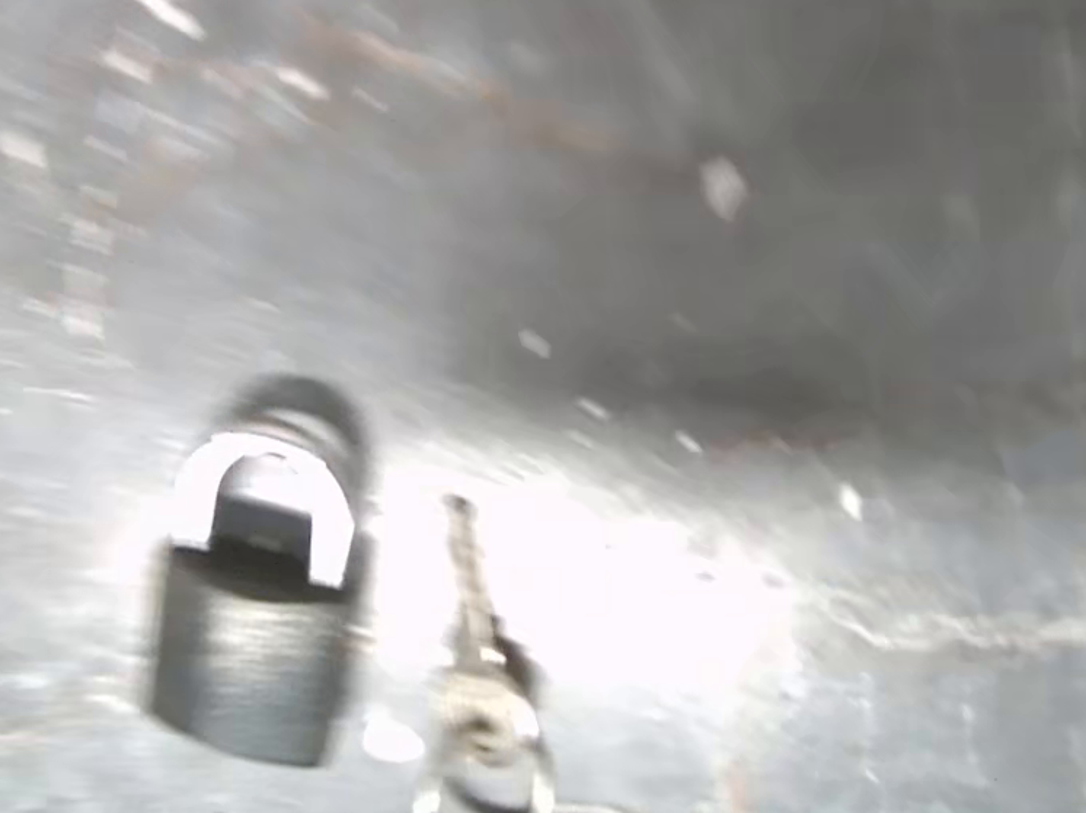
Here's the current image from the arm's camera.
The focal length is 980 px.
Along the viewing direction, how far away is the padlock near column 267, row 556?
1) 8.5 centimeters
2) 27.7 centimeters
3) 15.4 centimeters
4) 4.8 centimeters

3

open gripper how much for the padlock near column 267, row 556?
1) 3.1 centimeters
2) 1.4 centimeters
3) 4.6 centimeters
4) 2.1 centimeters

1

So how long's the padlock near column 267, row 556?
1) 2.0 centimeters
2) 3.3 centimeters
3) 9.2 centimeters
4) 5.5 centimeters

4

